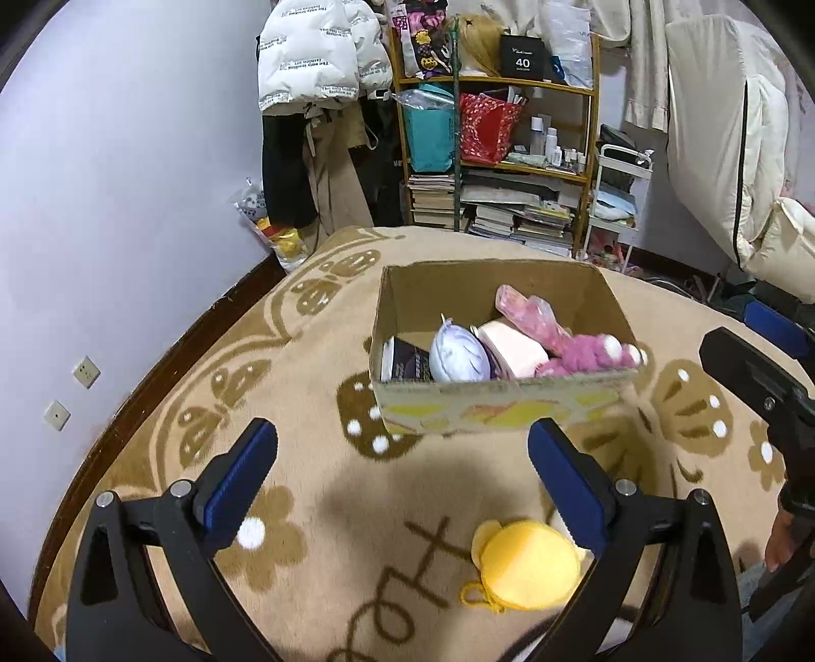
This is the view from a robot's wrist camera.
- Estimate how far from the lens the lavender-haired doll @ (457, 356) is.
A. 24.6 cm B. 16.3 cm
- A
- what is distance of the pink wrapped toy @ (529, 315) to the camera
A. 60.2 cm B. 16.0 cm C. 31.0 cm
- C
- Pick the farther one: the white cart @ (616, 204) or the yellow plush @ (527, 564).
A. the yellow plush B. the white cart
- B
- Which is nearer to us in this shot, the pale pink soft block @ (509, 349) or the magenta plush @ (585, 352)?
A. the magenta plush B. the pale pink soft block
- A
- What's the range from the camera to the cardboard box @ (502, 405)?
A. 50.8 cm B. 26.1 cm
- B
